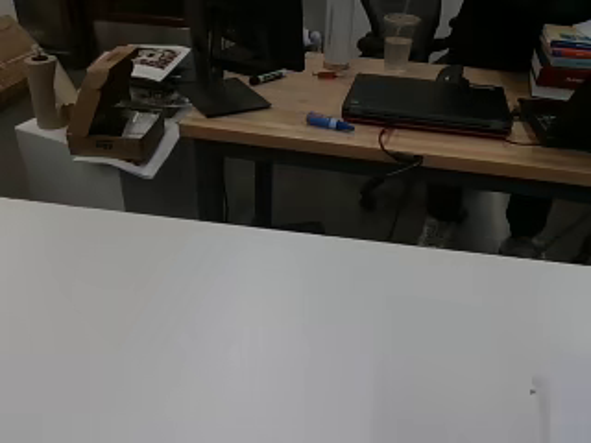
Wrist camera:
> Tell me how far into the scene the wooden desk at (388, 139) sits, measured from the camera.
1197 mm
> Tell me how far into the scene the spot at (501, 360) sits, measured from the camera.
540 mm
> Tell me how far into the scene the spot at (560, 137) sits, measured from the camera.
1189 mm
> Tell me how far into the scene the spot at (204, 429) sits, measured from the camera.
469 mm
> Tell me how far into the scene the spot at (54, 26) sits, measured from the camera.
3843 mm
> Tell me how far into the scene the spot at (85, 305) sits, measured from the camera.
583 mm
